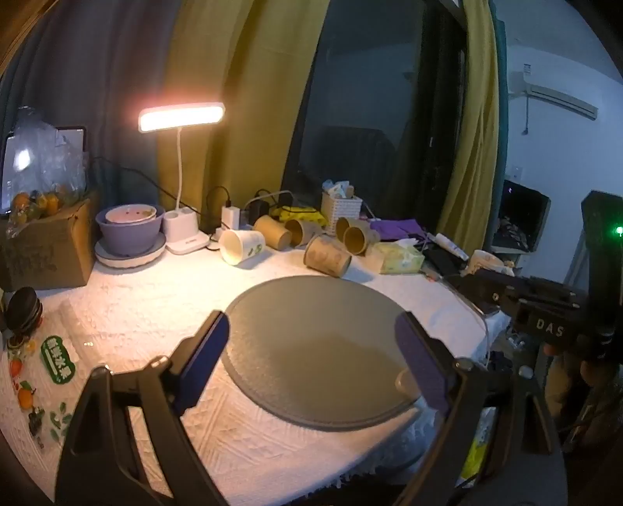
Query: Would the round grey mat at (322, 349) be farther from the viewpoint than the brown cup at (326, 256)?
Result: No.
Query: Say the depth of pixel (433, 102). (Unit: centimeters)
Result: Approximately 98.3 centimeters.
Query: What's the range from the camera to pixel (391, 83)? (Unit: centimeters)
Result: Approximately 90.3 centimeters.
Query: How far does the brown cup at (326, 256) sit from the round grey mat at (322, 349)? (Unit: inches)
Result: Approximately 8.5 inches.
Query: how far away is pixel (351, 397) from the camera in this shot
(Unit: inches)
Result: Approximately 9.2 inches.
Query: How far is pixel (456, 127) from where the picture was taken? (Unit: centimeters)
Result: Approximately 97.2 centimeters.
